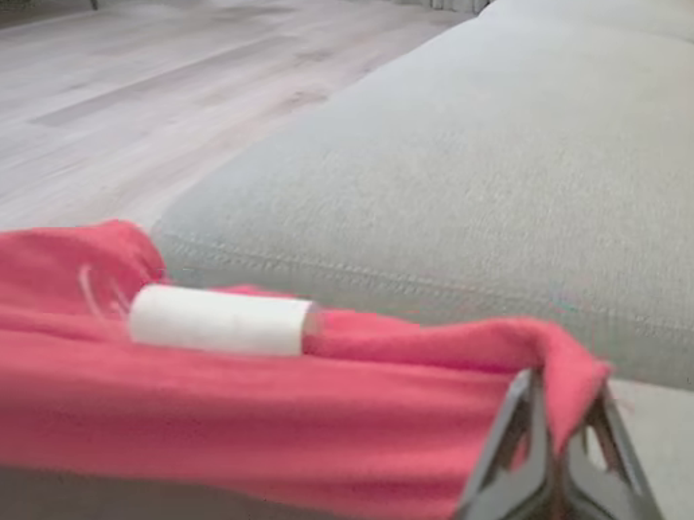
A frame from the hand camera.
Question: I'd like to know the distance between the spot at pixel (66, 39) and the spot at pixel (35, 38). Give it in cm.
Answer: around 9 cm

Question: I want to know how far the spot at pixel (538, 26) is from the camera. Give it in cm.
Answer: around 117 cm

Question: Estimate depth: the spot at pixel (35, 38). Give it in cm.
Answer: around 259 cm

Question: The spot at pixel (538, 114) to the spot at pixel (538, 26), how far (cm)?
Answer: around 55 cm

